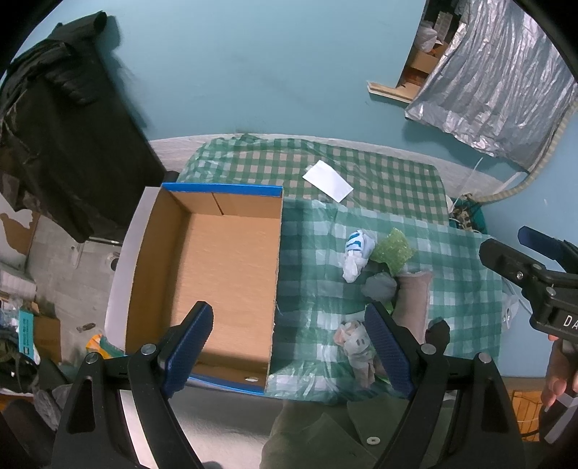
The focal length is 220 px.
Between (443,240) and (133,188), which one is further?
(133,188)

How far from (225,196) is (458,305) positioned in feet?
1.797

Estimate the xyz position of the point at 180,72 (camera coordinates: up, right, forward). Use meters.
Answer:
(0.629, -0.398, 0.564)

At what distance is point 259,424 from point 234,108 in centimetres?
121.3

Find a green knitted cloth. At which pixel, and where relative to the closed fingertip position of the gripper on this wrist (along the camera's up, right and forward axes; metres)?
[391, 251], offset (0.017, 0.205, 0.273)

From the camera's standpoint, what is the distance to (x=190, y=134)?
0.891m

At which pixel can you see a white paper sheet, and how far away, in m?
(327, 181), 0.861 m

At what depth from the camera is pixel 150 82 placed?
0.576 metres

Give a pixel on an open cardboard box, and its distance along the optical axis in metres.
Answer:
[217, 274], 0.401 metres

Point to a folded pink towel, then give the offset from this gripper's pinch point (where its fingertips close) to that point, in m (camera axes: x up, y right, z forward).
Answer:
(414, 301), offset (-0.067, 0.222, 0.202)

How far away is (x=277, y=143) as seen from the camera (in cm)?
90.6

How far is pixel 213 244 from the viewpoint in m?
0.422

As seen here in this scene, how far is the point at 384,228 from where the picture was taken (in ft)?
1.451

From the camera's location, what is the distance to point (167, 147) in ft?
3.134

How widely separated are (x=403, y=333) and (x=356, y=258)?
30.6cm

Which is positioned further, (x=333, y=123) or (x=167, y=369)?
(x=333, y=123)

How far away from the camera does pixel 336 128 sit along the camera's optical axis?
83.7 centimetres

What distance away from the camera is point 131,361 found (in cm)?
5.9

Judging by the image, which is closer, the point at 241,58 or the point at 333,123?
the point at 241,58

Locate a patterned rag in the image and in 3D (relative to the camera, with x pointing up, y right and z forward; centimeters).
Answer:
[355, 343], at (-16.0, 10.7, 31.5)

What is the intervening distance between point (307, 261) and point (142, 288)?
304 mm

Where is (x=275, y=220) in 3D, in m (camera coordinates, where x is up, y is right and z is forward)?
(0.043, -0.025, 0.441)
